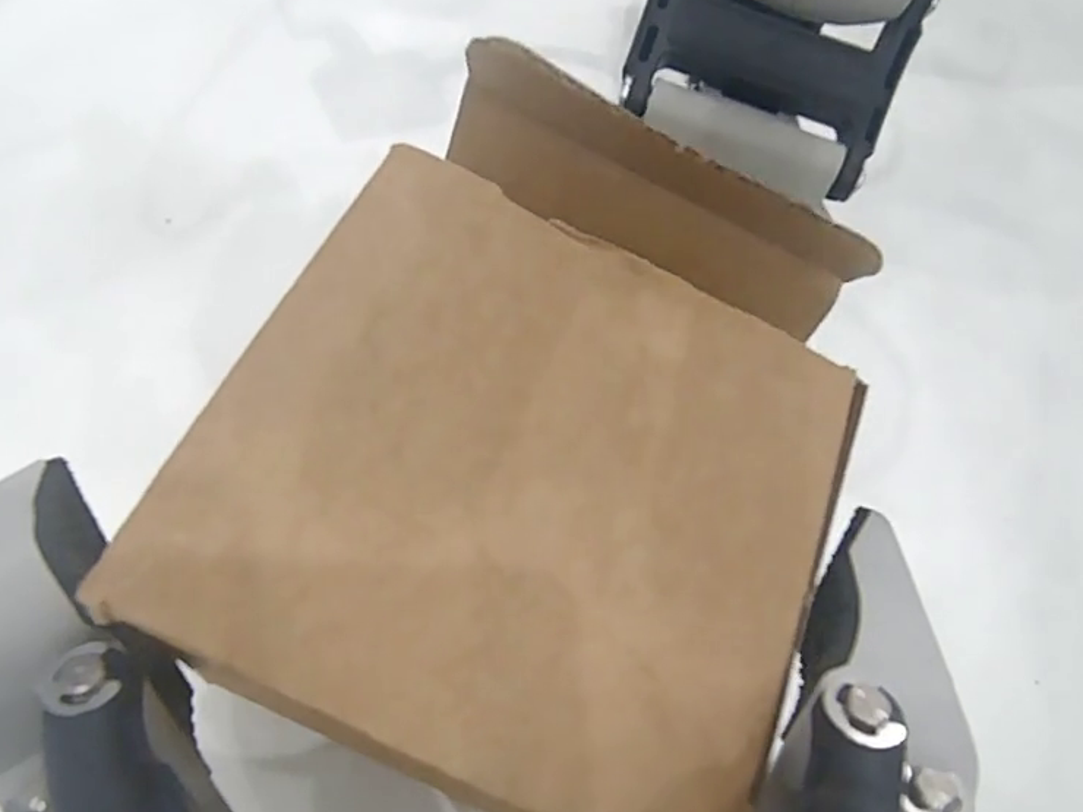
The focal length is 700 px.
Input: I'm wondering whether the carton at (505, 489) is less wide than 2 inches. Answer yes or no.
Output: No.
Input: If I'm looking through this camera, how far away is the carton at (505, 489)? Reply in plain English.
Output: In camera coordinates, the carton at (505, 489) has a depth of 4.0 inches.
